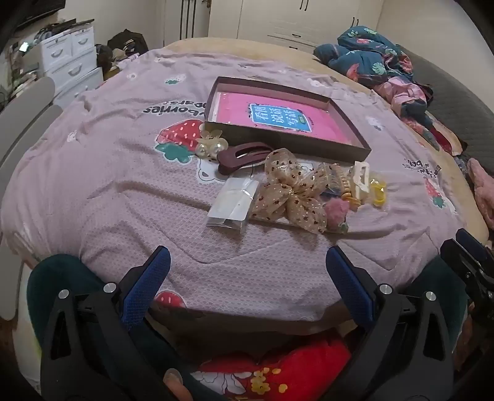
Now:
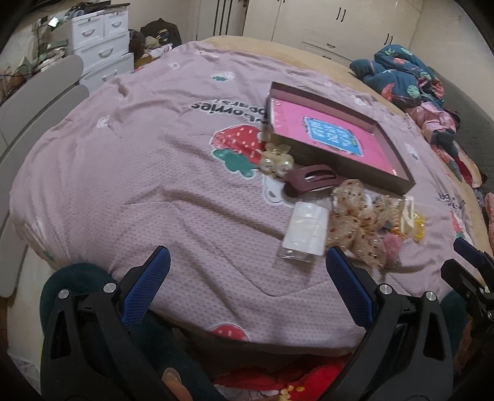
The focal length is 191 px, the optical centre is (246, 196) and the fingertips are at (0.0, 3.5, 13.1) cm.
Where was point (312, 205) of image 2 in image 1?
[244, 179]
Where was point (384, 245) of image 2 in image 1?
[325, 209]
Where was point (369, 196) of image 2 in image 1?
[311, 165]
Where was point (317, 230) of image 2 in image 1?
[243, 199]
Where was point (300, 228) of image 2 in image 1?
[226, 199]
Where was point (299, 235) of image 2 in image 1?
[224, 205]
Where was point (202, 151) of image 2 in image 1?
[147, 147]
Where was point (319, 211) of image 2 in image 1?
[248, 184]
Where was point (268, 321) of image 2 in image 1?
[202, 287]
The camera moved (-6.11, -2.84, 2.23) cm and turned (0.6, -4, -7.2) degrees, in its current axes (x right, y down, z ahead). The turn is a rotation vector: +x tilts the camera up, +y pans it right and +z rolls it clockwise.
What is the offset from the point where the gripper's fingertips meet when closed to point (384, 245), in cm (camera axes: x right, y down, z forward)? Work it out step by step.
In image 1: (325, 209)
Lens distortion: too large to triangulate
Depth by eye ≈ 18.0 cm
Right of the camera ≈ 16.6 cm
Down from the camera ≈ 5.8 cm
Offset = (right, down, depth) - fingertips = (16.6, 5.8, 18.0) - (0.0, 3.5, 13.1) = (16.6, 2.3, 4.9) cm
Would closing now pinch that exact spot? no
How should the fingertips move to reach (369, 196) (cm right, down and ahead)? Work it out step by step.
In image 1: (311, 165)
Lens distortion: too large to triangulate
Depth by eye ≈ 23.5 cm
Right of the camera ≈ 17.9 cm
Down from the camera ≈ -0.1 cm
Offset = (right, down, depth) - fingertips = (17.9, -0.1, 23.5) - (0.0, 3.5, 13.1) = (17.9, -3.6, 10.4) cm
Would closing now pinch that exact spot? no
